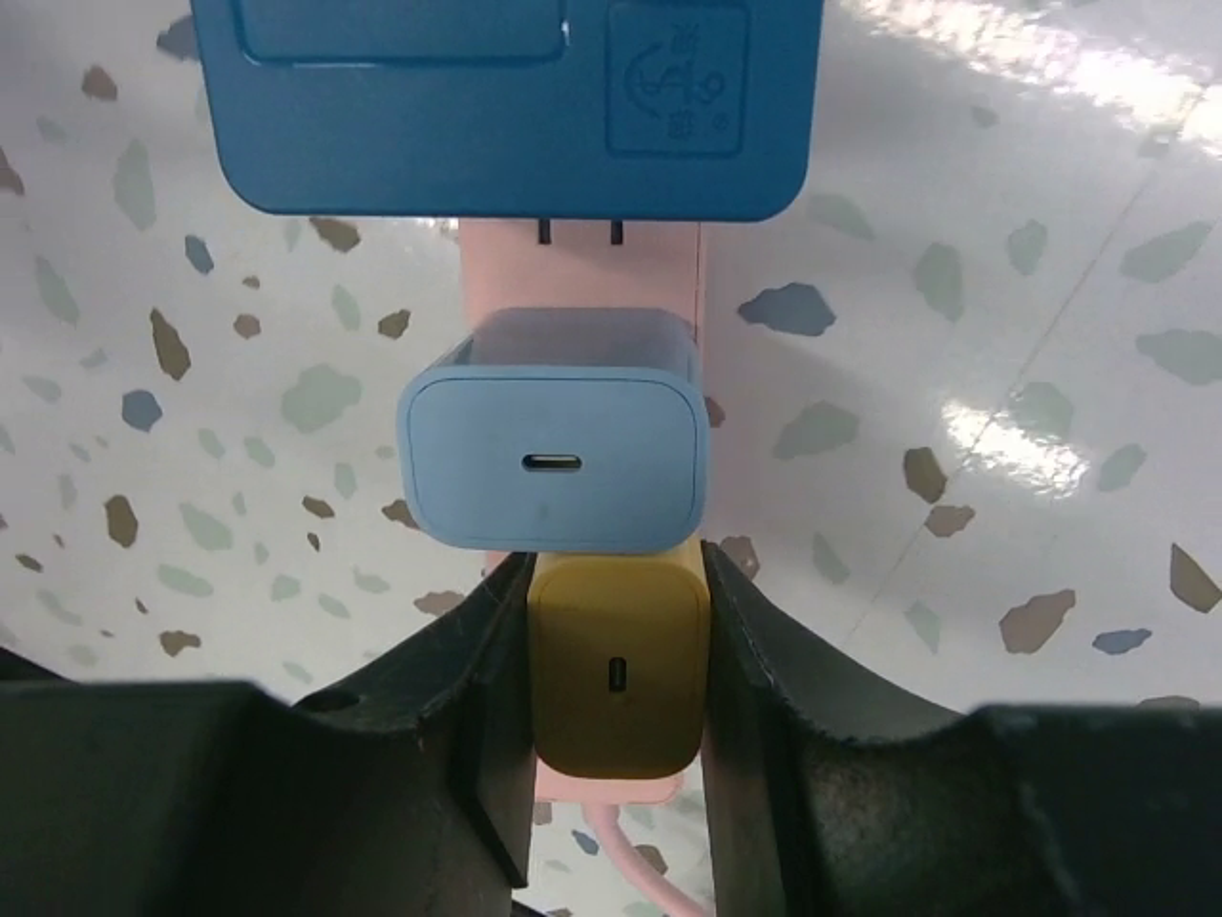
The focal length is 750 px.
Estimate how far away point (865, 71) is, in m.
0.138
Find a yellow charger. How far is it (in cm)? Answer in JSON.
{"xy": [617, 619], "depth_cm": 11.3}
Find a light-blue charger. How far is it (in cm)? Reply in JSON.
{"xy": [554, 434], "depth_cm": 10.0}
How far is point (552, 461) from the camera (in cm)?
10.4
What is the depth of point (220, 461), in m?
0.218
